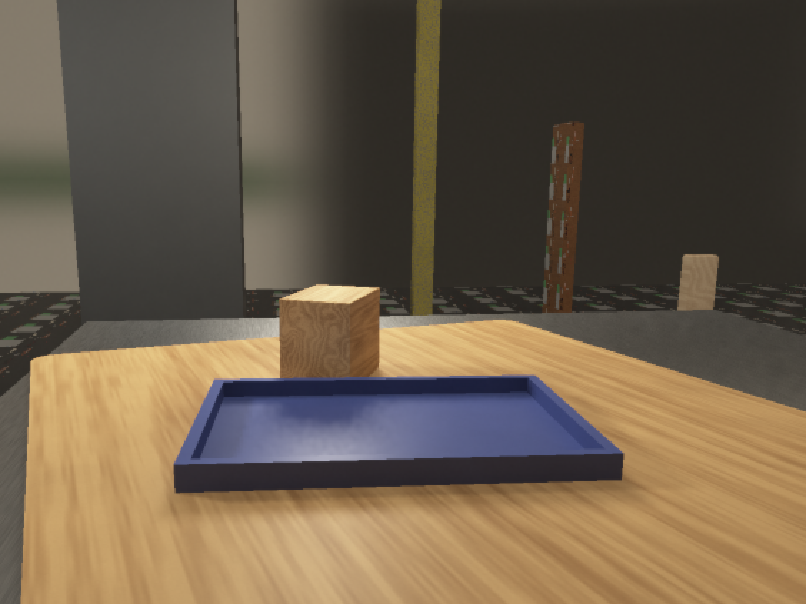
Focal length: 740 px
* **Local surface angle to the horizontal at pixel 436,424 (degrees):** 0
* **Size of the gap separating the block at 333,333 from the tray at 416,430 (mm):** 6
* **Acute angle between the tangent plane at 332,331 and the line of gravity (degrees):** 0
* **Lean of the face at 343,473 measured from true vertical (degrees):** 0
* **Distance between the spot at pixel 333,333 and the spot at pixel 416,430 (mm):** 86
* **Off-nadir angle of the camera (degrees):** 81
